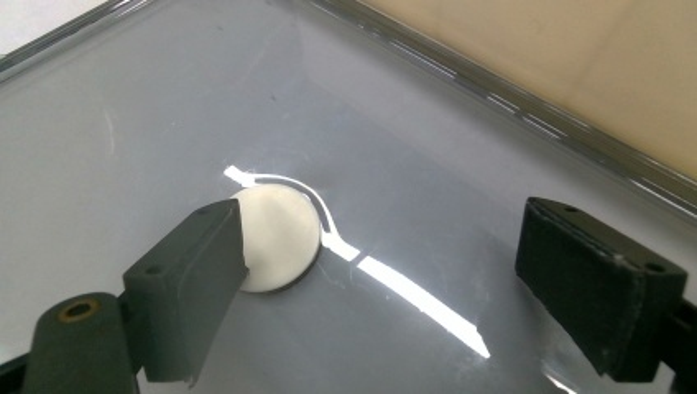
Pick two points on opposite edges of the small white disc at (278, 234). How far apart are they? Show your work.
Physical span ≈ 3.3 cm
Edge pixels: (274, 184), (283, 286)
Apparent span = √((283 - 274)² + (286 - 184)²) = 102 px
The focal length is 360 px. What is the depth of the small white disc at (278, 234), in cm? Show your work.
Depth = focal length · physical span / apparent span = 360 · 3.3 / 102 = 11.6 cm
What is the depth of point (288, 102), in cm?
14.2
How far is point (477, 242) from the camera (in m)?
0.110
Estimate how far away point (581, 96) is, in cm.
12.3
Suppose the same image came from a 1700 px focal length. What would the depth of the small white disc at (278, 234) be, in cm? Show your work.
Depth = focal length · physical span / apparent span = 1700 · 3.3 / 102 = 55.0 cm
